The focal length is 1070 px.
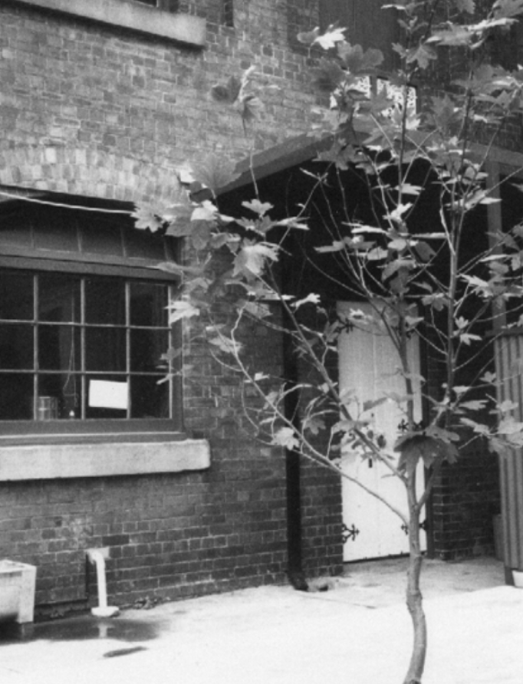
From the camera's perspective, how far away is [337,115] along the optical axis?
4.31m

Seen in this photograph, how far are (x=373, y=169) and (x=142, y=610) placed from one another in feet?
16.0

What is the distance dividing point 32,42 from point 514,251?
442 cm

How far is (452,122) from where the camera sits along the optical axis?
169 inches

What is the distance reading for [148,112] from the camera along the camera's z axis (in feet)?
28.9

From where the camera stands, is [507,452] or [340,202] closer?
[507,452]

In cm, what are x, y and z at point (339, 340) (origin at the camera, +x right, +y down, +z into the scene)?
(75, -2, 1029)

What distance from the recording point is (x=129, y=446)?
8408mm

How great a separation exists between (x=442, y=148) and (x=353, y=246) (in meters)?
0.55

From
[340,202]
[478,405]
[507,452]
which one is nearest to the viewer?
[478,405]

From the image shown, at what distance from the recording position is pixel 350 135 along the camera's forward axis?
4.37m

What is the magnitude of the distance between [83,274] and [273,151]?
70.7 inches

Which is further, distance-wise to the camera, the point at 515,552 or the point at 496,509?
the point at 496,509

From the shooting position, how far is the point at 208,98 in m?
9.17

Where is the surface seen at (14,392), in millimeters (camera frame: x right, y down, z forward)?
(-1873, 382, 8076)

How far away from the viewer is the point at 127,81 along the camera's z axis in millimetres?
8705

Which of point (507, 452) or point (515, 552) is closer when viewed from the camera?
point (507, 452)

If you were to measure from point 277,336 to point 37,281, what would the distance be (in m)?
2.31

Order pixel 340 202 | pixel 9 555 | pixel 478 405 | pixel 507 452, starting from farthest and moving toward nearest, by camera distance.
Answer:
pixel 340 202
pixel 9 555
pixel 507 452
pixel 478 405

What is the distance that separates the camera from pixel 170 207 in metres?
4.04

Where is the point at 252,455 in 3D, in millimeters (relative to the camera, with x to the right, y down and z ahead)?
(-77, 990, 9273)

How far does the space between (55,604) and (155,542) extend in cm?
97

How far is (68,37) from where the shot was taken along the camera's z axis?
8.39 m
